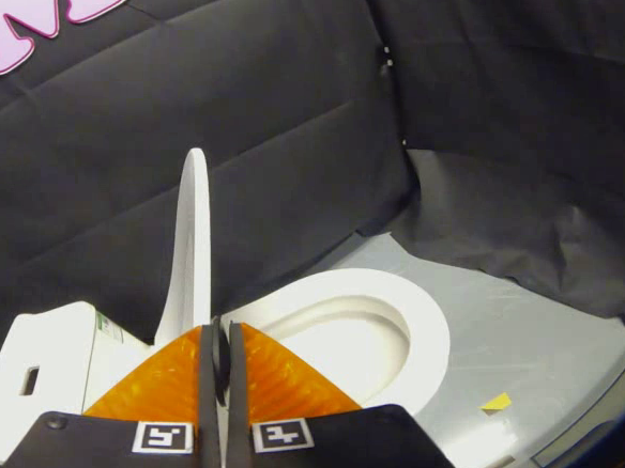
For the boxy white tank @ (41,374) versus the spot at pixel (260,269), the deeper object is the spot at pixel (260,269).
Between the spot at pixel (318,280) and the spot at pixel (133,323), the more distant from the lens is the spot at pixel (133,323).
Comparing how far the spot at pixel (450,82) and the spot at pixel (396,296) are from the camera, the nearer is the spot at pixel (396,296).
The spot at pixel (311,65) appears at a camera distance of 82.6 cm.
